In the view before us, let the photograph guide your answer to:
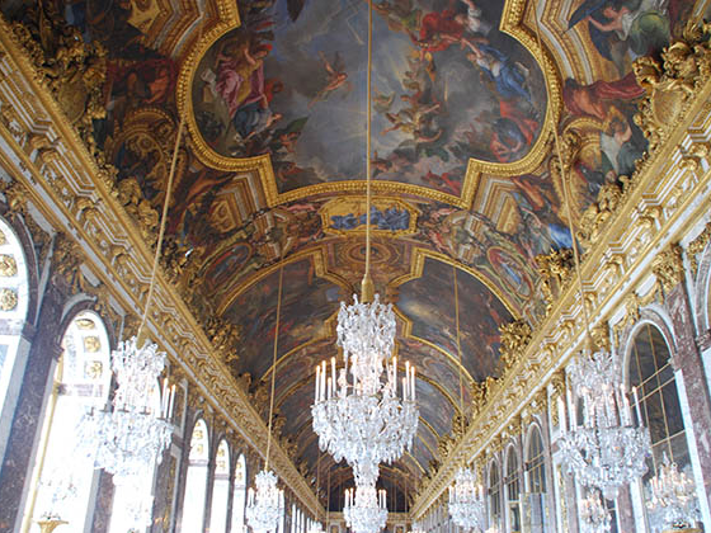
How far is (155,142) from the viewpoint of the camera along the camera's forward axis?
1020cm

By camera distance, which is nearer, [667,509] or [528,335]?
[667,509]

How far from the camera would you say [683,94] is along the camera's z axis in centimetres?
723

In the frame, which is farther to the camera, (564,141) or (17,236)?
(564,141)

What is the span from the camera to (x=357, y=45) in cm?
1053

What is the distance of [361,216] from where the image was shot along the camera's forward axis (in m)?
15.8

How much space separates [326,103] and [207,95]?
7.90ft

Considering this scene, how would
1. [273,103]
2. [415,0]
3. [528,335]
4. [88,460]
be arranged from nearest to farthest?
[88,460] → [415,0] → [273,103] → [528,335]

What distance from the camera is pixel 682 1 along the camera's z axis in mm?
7108

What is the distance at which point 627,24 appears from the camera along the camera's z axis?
810 cm

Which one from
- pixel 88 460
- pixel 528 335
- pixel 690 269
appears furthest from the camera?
pixel 528 335

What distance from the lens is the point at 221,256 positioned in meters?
14.5

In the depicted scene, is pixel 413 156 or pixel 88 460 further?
pixel 413 156

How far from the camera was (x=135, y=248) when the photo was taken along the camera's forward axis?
1014cm

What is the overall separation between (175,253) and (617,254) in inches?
317

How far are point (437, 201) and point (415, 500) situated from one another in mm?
35276

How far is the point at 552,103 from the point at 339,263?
9259 millimetres

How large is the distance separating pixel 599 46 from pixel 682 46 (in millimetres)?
1831

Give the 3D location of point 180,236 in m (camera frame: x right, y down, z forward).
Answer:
(-3.48, -0.60, 12.23)

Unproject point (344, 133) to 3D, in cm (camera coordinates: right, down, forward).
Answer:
(-22, -275, 1263)

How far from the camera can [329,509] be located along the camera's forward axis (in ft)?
171

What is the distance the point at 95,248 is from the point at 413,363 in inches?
693

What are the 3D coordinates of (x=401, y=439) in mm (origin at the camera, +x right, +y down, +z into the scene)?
(516, 1924, 6739)
